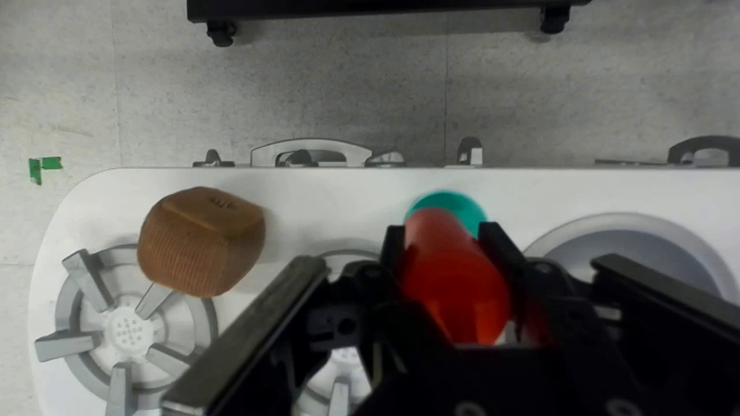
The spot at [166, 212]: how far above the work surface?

Relative to the work surface, the height of the spot at [166, 212] is 0.065 meters.

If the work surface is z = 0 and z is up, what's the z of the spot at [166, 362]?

Measured up from the work surface, the spot at [166, 362] is at 0.023 meters.

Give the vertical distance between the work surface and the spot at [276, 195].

The spot at [276, 195] is 0.000 meters above the work surface.

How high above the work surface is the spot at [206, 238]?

Measured up from the work surface, the spot at [206, 238] is at 0.071 meters.

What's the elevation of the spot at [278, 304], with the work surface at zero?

Measured up from the work surface, the spot at [278, 304] is at 0.205 meters.

